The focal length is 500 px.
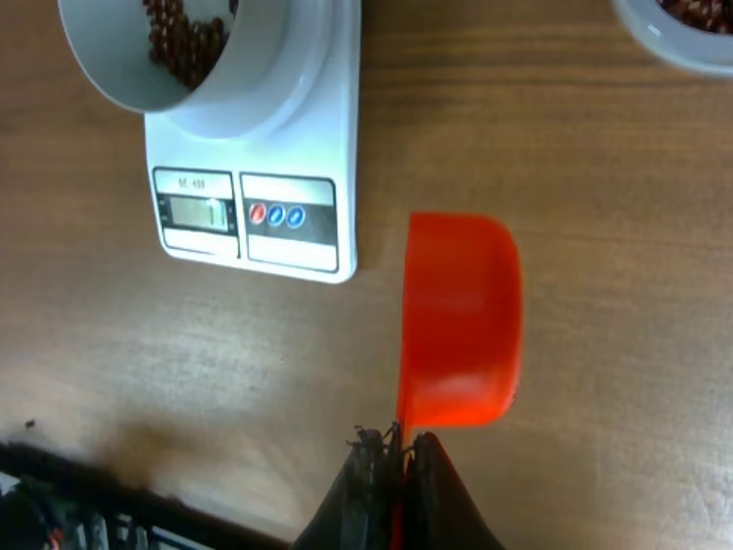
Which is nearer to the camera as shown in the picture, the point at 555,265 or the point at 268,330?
the point at 555,265

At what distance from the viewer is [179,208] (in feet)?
1.119

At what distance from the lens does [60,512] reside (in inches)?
18.44

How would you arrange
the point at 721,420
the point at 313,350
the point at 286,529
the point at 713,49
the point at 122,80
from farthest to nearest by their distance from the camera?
1. the point at 286,529
2. the point at 313,350
3. the point at 122,80
4. the point at 721,420
5. the point at 713,49

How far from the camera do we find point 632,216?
0.227m

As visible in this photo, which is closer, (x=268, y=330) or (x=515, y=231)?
(x=515, y=231)

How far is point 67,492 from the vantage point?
469mm

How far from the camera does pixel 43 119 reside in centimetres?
42.2

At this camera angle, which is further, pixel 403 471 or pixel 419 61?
pixel 419 61

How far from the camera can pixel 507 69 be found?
9.57 inches

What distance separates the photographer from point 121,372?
434 mm

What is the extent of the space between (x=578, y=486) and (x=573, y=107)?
20.1cm

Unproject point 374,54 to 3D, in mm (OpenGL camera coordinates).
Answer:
(5, 123, -276)

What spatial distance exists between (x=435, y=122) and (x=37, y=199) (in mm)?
366

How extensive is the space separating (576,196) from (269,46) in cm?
16.9

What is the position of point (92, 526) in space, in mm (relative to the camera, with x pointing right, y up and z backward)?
(-238, -220, -451)

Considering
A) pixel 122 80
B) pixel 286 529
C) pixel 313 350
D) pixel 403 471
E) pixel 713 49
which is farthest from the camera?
pixel 286 529

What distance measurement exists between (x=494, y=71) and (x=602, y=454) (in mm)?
209

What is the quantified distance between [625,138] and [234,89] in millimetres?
192

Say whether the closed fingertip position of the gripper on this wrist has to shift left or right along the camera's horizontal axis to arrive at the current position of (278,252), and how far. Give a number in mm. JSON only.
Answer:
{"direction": "left", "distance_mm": 61}

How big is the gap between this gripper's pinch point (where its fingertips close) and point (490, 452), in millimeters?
213

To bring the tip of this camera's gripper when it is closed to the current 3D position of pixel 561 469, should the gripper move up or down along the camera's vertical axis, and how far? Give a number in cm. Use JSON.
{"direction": "down", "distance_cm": 7.4}

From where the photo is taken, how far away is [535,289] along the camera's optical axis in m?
0.256

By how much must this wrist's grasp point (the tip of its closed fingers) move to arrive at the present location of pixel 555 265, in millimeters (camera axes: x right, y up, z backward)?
(90, 40, -154)

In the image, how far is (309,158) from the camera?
28.2cm

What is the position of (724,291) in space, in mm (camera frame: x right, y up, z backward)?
(165, -7, -214)

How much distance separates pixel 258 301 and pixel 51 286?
23.3 cm
